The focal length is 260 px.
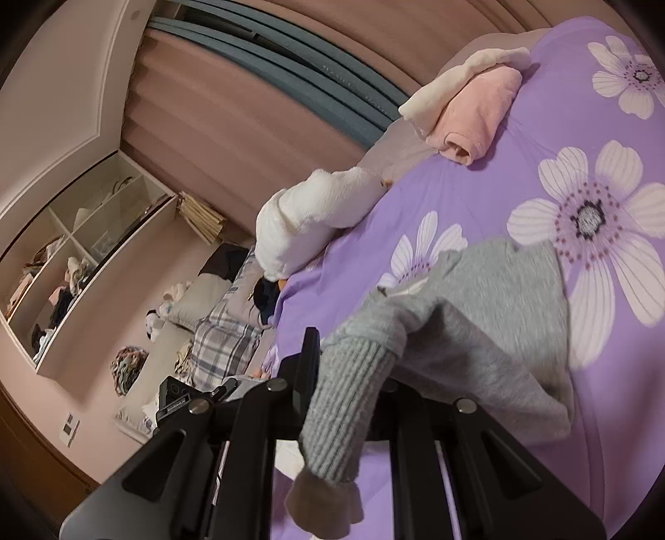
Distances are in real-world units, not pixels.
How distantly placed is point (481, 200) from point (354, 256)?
334 mm

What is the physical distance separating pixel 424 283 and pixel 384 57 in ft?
3.62

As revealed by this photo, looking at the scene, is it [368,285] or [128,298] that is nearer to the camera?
[368,285]

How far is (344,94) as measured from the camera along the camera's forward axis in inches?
40.49

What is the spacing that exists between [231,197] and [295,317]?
1.28 meters

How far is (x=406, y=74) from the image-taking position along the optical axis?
2.869 feet

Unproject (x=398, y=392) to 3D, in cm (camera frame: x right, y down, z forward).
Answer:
(2.2, 4.0, 7.6)

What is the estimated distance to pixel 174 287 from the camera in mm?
1502

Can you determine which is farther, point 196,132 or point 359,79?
point 196,132

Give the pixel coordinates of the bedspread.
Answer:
[540, 125]

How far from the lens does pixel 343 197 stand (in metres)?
0.53

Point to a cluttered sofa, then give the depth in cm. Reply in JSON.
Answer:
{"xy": [200, 324], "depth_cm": 118.7}

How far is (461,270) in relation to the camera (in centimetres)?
30.7

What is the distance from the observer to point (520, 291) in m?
0.20

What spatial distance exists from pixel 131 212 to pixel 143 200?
0.476 feet

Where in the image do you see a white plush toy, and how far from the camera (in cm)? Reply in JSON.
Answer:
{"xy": [316, 216], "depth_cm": 55.2}

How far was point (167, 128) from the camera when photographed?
4.345 feet

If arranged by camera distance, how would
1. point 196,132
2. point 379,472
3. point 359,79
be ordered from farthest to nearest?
1. point 196,132
2. point 359,79
3. point 379,472

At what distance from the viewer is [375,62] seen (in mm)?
863

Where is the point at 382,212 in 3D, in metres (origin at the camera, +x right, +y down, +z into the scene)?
(0.109, -0.128, 0.541)
